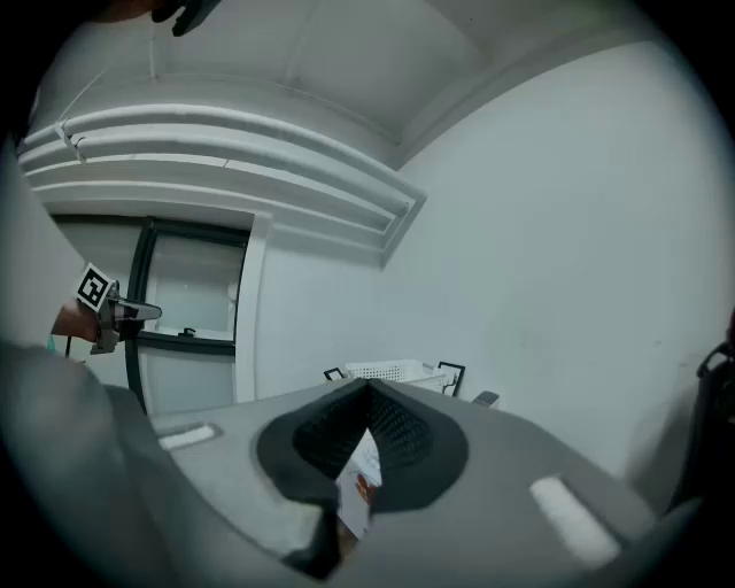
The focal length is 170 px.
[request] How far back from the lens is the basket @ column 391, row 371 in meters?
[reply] 0.802 m
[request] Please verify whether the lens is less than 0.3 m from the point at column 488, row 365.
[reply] no
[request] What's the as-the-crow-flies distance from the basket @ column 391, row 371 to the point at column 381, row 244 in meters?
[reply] 1.156 m
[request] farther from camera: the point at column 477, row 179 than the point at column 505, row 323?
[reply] yes
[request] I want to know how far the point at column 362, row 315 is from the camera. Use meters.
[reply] 1.394 m
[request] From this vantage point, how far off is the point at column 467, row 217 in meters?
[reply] 0.882 m
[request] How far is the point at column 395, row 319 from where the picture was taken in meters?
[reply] 1.321 m
